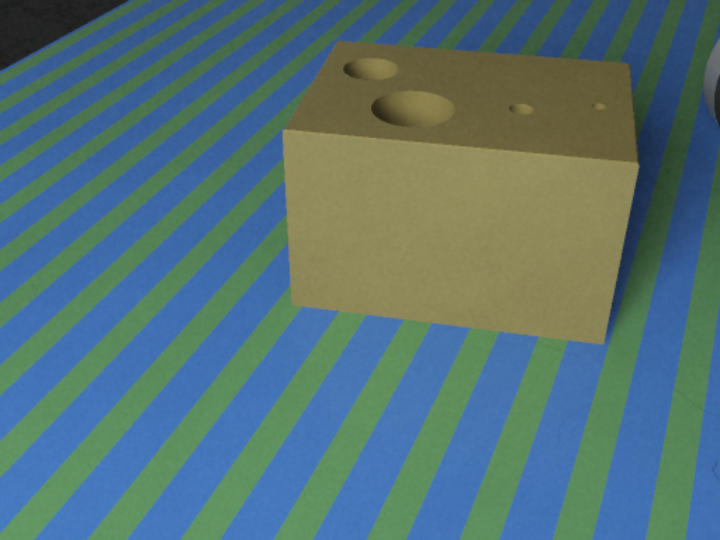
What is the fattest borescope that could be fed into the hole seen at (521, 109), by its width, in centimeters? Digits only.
0.7

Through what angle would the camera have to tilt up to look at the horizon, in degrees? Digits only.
35

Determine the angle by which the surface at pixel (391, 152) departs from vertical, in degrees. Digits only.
0

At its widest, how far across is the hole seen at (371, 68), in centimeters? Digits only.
1.7

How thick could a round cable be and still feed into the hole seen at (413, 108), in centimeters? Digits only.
2.4

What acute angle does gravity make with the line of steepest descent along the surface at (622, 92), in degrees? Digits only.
90

